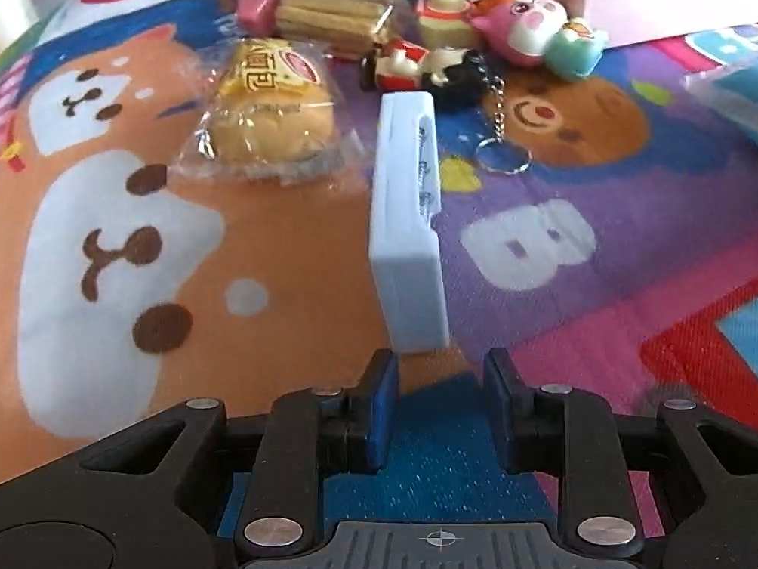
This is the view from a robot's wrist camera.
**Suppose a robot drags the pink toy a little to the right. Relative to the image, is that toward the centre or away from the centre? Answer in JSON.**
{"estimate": "away from the centre"}

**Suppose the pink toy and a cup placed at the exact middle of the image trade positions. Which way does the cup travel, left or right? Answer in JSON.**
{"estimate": "right"}

